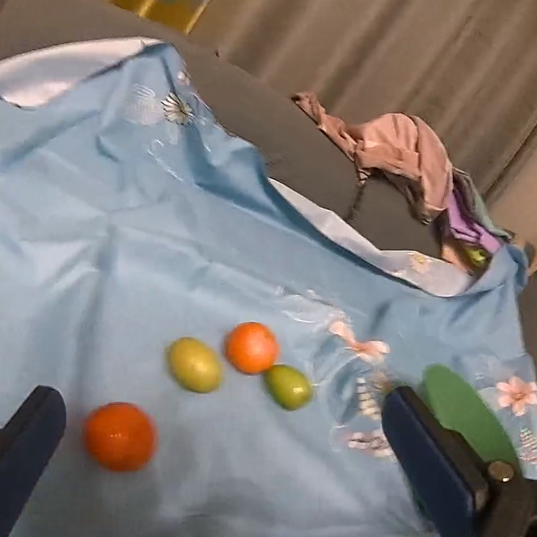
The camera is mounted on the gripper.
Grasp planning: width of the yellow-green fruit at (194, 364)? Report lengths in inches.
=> Roughly 1.5 in.
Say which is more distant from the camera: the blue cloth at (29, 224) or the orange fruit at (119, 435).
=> The blue cloth.
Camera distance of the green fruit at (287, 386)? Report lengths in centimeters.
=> Roughly 31.5 cm.
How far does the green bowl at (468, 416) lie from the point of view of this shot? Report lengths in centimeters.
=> Roughly 38.3 cm.
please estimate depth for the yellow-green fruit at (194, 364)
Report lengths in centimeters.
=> Roughly 26.8 cm.
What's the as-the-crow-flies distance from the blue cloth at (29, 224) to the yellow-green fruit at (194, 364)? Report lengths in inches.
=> Roughly 7.1 in.
